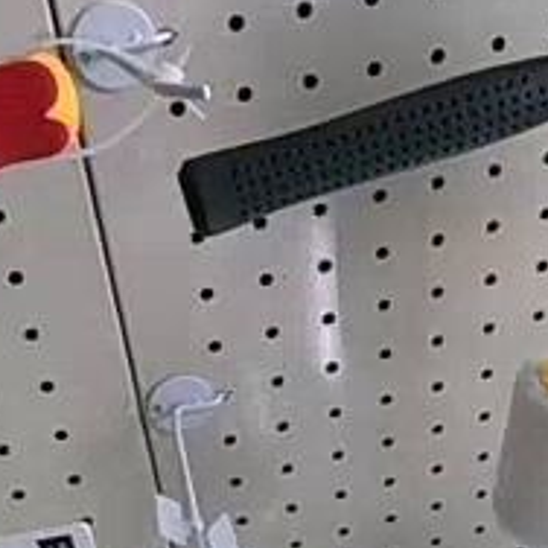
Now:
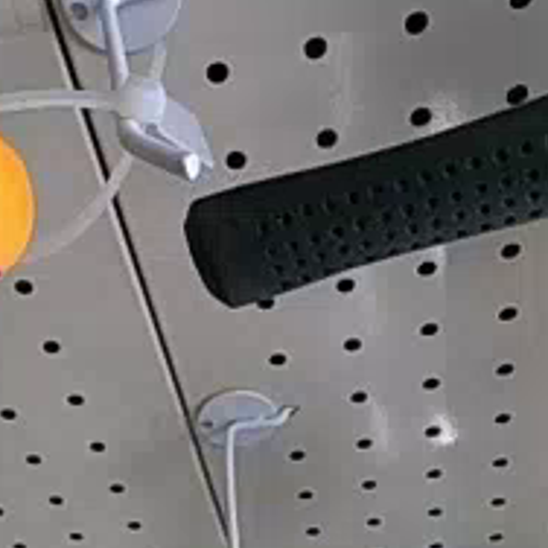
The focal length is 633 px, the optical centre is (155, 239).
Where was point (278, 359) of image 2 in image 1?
[215, 346]
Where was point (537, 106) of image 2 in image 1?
[388, 103]
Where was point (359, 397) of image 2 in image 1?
[278, 381]
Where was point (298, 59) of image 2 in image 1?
[233, 101]
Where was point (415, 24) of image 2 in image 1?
[309, 82]
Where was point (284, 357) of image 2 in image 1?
[219, 344]
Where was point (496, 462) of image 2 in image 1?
[384, 442]
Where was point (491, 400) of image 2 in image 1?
[376, 381]
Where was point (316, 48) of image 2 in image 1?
[245, 94]
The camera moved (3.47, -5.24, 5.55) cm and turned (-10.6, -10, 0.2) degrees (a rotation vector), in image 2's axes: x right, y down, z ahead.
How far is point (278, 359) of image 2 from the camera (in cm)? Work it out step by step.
In image 1: (215, 346)
Lens distortion: small
Without the rotation = (215, 346) rotated by (10.6, 10, -0.2) degrees = (328, 229)
Parallax in y = 229 - 359 = -130 px
Pixels from centre = 229 - 239 = -10 px
Depth = (focal length * move down - pixels from centre * move ahead) / parallax = (633 * (-5.24) - (-10) * 5.55) / (-130) = (-3316.92 - (-55.5)) / (-130) = -3261.42 / (-130) = 25.1 cm
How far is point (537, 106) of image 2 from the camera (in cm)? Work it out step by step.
In image 1: (388, 103)
Lens distortion: small
Without the rotation = (388, 103) rotated by (10.6, 10, -0.2) degrees = (543, -46)
Parallax in y = -46 - 106 = -152 px
Pixels from centre = -46 - 239 = -285 px
Depth = (focal length * move down - pixels from centre * move ahead) / parallax = (633 * (-5.24) - (-285) * 5.55) / (-152) = (-3316.92 - (-1581.75)) / (-152) = -1735.17 / (-152) = 11.4 cm
